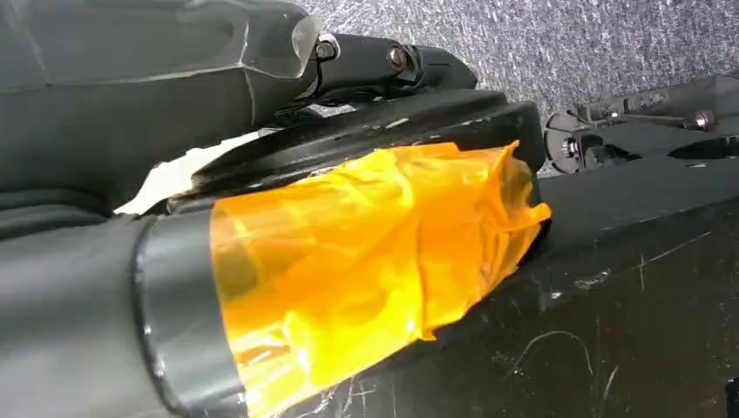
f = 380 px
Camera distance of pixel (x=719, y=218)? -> 4.1 in
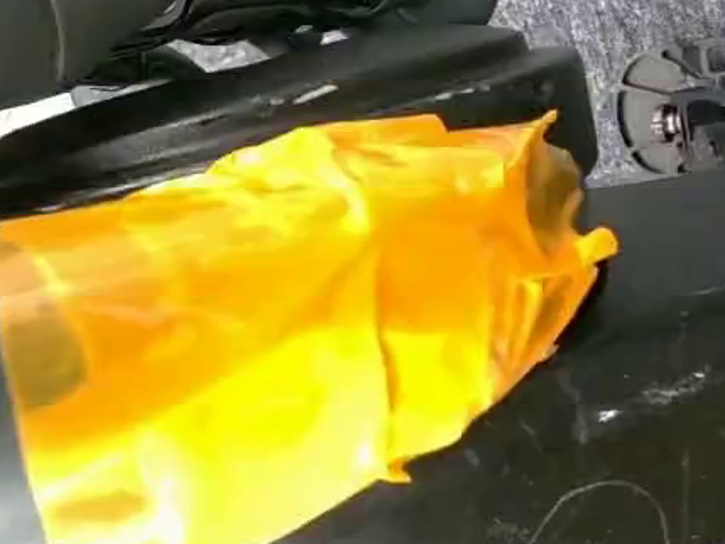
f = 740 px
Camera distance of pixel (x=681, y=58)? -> 27.9 in
